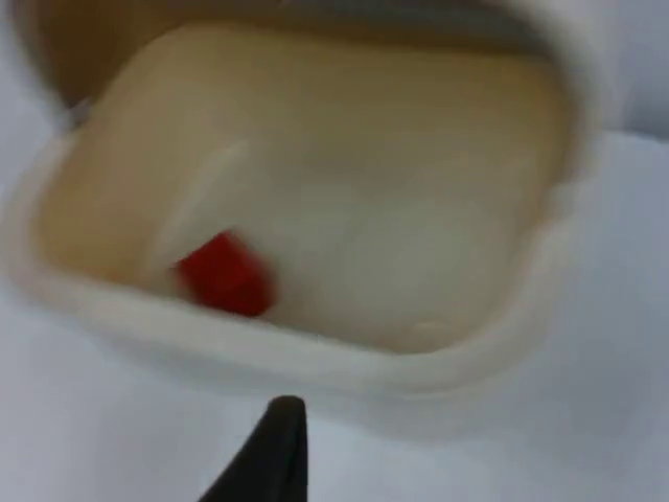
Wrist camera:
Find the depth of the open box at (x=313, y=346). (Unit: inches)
It's roughly 13 in from the lens.
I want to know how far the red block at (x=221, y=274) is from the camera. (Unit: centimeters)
Around 46 cm.
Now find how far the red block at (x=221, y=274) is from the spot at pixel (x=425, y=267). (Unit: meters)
Around 0.15 m.
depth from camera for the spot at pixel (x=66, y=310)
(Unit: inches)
15 in or so.
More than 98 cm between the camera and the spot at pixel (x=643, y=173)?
No.
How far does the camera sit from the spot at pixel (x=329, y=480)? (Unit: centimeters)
About 42 cm.
